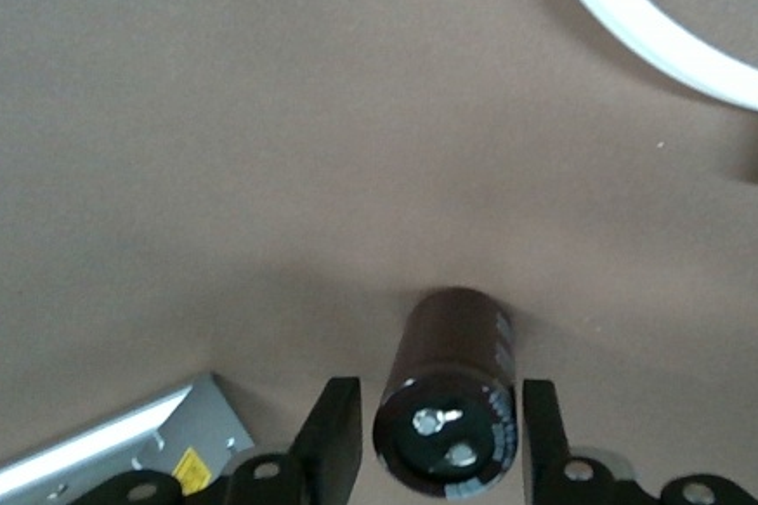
Need the closer of the capacitor and the silver box to the camera.
The capacitor.
Would a ruler show the capacitor as wider than 0.04 m? Yes or no?
No.
